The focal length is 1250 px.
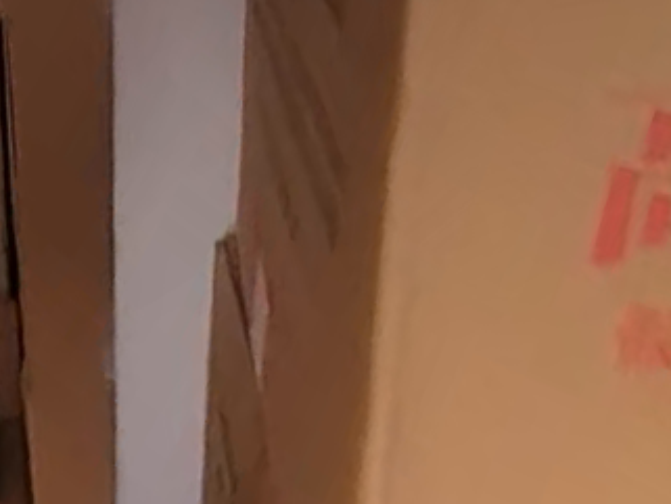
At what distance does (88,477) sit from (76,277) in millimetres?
185

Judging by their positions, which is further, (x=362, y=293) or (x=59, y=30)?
(x=59, y=30)

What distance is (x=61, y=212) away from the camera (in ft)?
3.328

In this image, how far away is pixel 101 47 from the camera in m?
0.899

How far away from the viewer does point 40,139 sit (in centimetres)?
100.3

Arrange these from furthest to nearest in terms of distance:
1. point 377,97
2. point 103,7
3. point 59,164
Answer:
point 59,164
point 103,7
point 377,97

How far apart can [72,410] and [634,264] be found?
0.880m

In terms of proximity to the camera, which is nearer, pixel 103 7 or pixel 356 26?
pixel 356 26

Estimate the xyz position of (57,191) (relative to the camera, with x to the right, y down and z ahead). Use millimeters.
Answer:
(-225, -49, 1007)

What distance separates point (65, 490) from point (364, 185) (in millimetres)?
889

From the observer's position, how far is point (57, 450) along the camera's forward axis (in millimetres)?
1085

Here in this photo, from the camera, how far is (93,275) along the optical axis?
100.5 centimetres

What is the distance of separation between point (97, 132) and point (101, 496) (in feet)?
1.101

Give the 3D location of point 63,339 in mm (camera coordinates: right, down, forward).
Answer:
(-231, 75, 1061)

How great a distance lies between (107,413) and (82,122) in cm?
26.1

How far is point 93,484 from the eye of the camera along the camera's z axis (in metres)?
1.079

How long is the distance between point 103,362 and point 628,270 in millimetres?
837

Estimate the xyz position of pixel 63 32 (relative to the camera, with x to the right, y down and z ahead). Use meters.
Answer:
(-0.201, -0.162, 0.923)

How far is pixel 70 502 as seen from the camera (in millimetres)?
1097

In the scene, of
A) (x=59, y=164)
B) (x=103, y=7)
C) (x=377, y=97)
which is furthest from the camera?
(x=59, y=164)

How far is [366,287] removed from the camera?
0.880ft

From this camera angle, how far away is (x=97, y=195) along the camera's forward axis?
3.172ft

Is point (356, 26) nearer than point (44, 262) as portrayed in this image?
Yes
